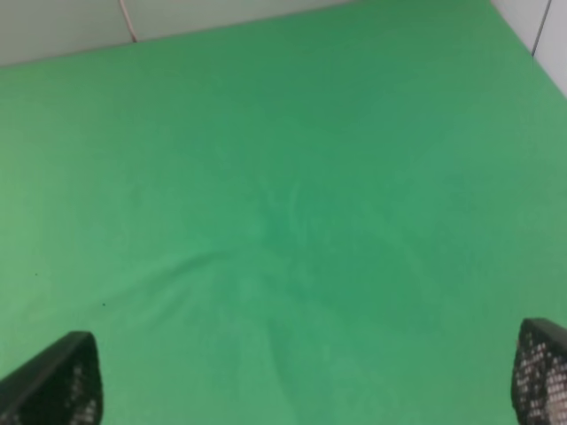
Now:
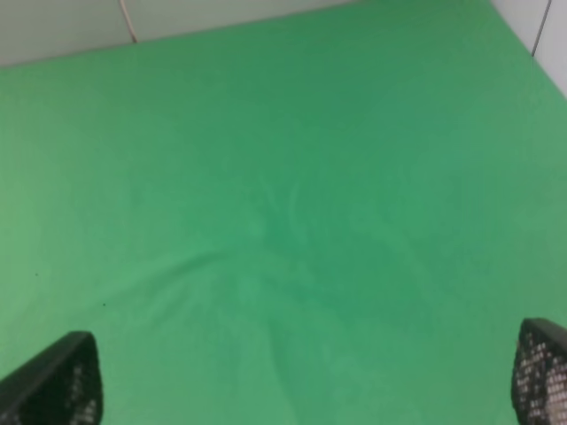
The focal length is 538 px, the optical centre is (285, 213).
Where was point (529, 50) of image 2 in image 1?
[529, 50]
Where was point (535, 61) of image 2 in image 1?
[535, 61]
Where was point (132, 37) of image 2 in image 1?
[132, 37]
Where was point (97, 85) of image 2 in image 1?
[96, 84]
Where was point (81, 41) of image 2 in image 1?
[80, 40]
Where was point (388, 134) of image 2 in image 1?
[388, 134]
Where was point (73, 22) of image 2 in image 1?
[72, 21]
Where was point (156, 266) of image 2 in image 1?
[155, 266]
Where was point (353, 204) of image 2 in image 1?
[352, 205]
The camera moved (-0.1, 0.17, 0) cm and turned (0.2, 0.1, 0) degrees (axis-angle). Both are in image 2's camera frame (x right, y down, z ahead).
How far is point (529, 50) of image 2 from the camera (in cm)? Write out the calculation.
Match in image 1: (529, 50)
Lens distortion: small
With the camera's turn undone = (529, 50) rotated by (-0.2, -0.1, 0) degrees = (528, 52)
Disparity in y = 52 - 50 = 2 px, too small to triangulate
Depth ≈ 59.0 cm
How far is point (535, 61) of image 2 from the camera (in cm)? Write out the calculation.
Match in image 1: (535, 61)
Lens distortion: small
With the camera's turn undone = (535, 61) rotated by (-0.2, -0.1, 0) degrees = (534, 63)
Disparity in y = 63 - 61 = 2 px, too small to triangulate
Depth ≈ 57.5 cm
